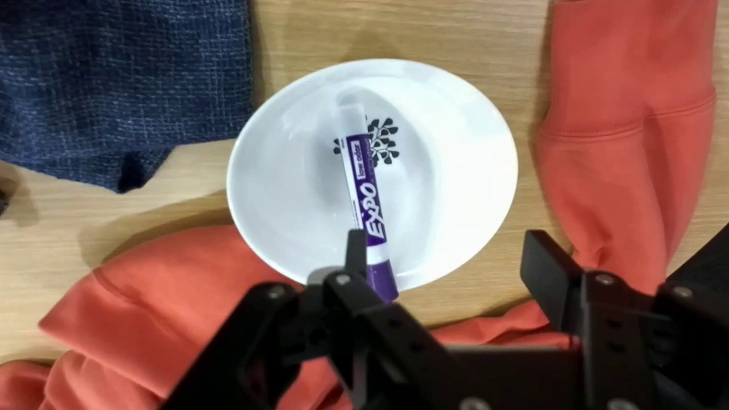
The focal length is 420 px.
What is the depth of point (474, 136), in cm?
22.1
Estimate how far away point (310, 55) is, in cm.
23.6
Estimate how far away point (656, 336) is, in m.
0.114
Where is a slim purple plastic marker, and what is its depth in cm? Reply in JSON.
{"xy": [353, 124], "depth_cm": 23.8}
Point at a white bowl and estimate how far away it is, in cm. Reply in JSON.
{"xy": [446, 169], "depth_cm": 26.3}
